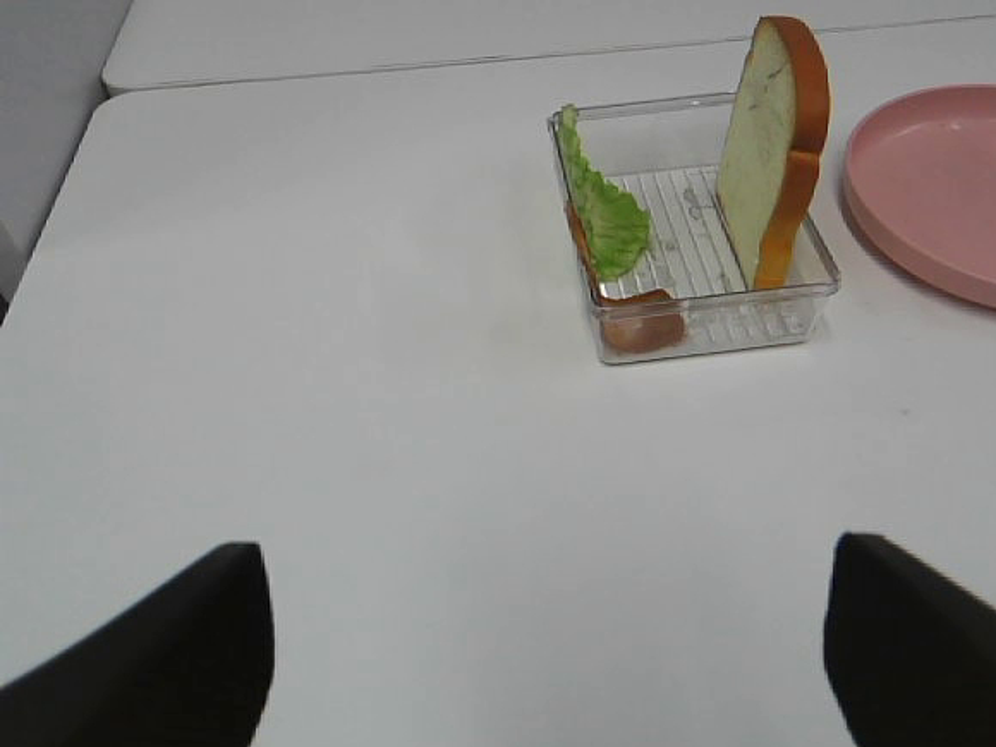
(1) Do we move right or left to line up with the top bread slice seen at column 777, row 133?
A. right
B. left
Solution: A. right
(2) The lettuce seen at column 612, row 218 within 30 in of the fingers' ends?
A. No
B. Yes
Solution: B. Yes
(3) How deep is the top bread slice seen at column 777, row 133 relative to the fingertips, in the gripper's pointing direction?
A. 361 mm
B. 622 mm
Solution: A. 361 mm
